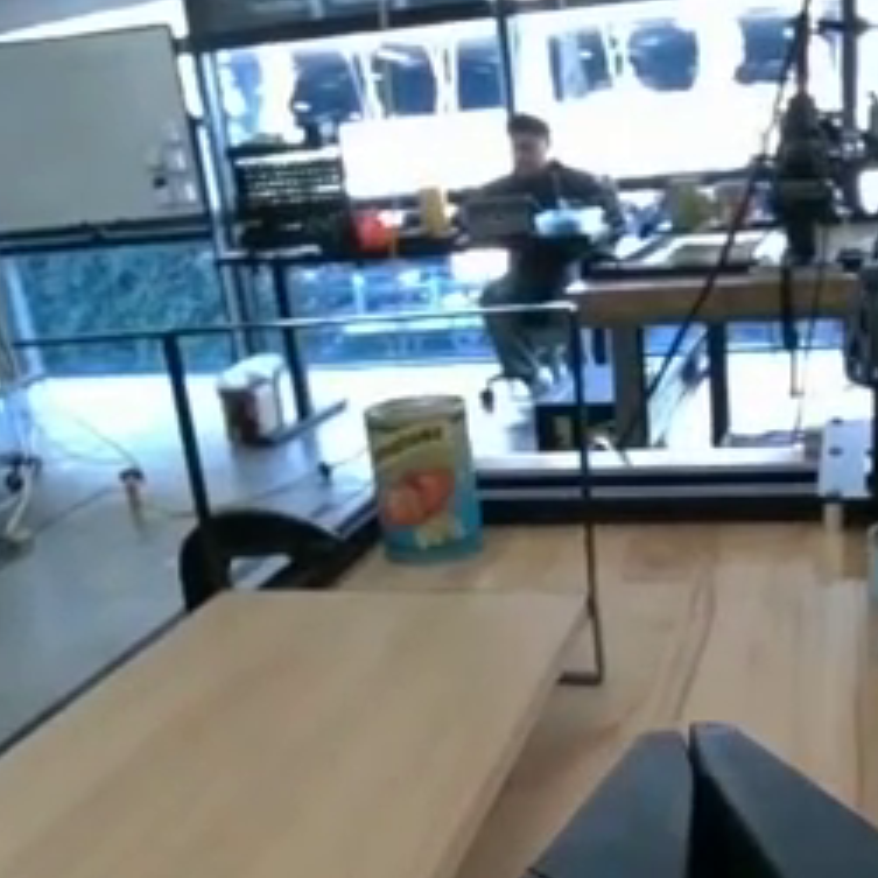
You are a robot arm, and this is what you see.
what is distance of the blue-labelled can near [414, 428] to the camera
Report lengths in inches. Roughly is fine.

About 28 inches.

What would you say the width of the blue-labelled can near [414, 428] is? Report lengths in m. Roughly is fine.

Maybe 0.06 meters.

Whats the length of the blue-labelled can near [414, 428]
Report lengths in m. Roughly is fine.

Around 0.10 meters long.

